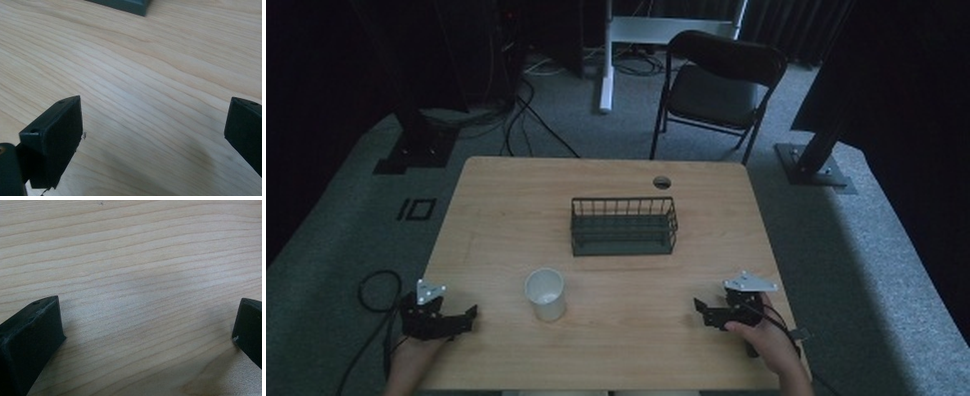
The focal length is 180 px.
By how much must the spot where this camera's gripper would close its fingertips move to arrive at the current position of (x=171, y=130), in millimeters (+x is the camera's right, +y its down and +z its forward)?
(16, 16, 10)

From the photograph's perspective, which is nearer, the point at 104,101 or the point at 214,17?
the point at 104,101

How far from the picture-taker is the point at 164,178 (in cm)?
10.8

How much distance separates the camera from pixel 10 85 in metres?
0.152

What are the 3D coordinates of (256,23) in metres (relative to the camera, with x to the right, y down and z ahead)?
(0.125, -0.075, 0.172)

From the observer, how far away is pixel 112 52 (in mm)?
164

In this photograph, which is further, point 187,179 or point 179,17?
point 179,17

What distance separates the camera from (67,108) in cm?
7.8

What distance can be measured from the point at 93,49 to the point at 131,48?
35 millimetres

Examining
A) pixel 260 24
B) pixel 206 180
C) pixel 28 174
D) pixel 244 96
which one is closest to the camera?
pixel 28 174

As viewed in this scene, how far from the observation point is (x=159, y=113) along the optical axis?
0.130 metres

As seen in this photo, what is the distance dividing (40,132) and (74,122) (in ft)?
0.074

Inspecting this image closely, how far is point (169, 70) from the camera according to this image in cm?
14.9

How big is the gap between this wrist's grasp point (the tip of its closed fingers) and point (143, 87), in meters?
0.033

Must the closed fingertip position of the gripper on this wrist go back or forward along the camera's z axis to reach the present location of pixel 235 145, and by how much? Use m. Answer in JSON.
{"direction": "back", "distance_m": 0.028}

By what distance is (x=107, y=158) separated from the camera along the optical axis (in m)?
0.116

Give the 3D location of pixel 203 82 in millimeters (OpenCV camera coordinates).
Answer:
(58, -13, 141)

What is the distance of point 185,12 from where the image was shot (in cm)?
18.8

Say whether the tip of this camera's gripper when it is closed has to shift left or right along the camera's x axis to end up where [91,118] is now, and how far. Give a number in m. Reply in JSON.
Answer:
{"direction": "left", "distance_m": 0.040}

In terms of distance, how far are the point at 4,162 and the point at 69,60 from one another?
0.121 meters

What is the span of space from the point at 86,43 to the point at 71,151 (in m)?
0.120

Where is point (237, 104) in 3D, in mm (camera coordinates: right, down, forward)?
(50, 3, 82)

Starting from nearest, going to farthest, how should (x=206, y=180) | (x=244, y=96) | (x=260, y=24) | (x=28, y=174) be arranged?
(x=28, y=174) → (x=206, y=180) → (x=244, y=96) → (x=260, y=24)

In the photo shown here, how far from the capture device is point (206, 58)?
0.153 m

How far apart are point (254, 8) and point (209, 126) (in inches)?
5.98

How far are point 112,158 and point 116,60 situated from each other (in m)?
0.085

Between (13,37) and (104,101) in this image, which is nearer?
(104,101)
